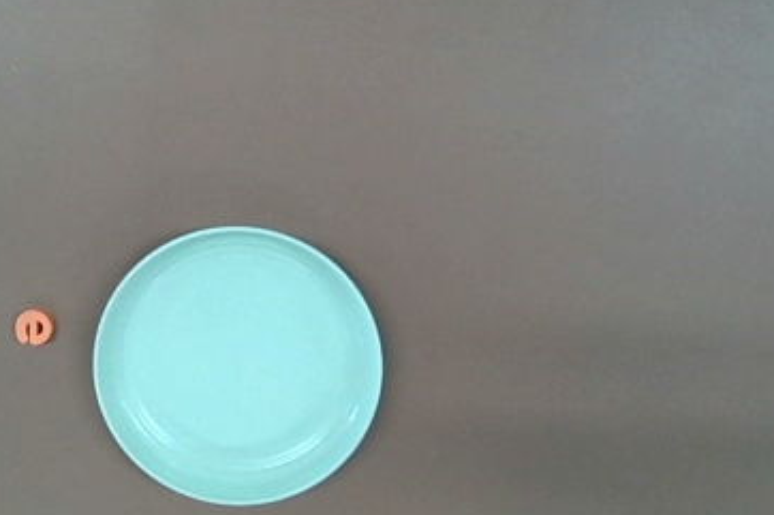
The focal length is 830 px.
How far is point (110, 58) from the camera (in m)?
0.56
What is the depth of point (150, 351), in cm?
58.6
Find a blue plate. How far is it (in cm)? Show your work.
Location: (240, 368)
Edges: (95, 366), (381, 366)
Size in pixels = 381 - 95 = 286 px
Real size: about 19.8 cm
Distance from the camera = focal length * real size / size in pixels = 830 * 19.8 / 286 = 57.5 cm
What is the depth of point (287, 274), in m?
0.57
